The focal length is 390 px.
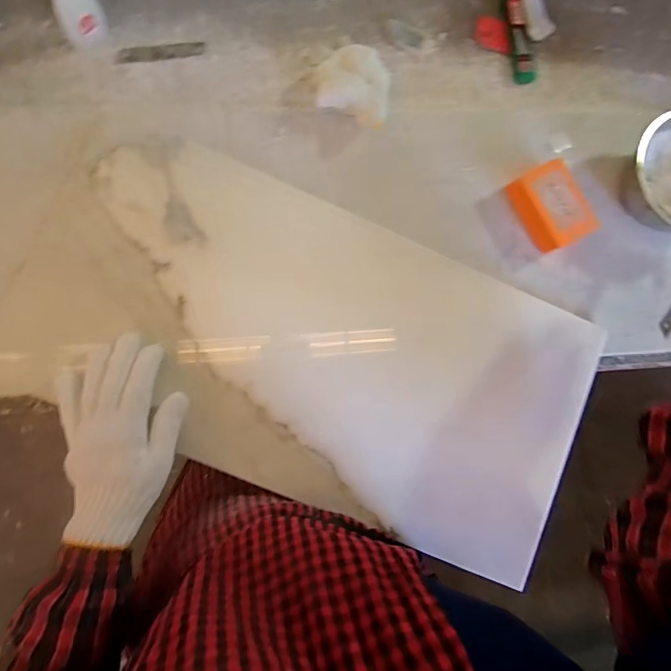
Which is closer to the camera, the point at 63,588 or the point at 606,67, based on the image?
the point at 63,588

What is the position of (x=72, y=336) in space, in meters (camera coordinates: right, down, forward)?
(-0.260, 0.001, 0.368)

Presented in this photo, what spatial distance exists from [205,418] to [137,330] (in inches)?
4.42

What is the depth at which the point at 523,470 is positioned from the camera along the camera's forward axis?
448mm

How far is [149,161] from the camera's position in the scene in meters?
0.395

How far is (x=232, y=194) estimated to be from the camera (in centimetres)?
41.0

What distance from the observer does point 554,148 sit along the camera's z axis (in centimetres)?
48.0

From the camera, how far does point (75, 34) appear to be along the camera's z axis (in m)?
0.382

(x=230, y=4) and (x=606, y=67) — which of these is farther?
(x=606, y=67)

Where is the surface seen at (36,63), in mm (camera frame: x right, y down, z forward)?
(-330, -301, 398)

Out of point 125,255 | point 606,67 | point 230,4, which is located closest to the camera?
point 125,255

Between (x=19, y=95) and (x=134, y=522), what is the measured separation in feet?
1.492

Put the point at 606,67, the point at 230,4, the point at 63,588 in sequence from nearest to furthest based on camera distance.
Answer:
1. the point at 63,588
2. the point at 230,4
3. the point at 606,67

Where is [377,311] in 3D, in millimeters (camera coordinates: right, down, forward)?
(47, -28, 446)

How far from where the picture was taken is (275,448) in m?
0.404

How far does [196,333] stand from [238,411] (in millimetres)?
92

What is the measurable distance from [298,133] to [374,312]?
221mm

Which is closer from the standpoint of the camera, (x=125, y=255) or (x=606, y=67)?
(x=125, y=255)

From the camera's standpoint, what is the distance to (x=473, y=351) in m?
0.455

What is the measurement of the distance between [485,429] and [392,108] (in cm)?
38.4

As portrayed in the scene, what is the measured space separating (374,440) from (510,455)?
0.501 ft

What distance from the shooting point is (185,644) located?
0.209 m

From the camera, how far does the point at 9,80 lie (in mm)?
389
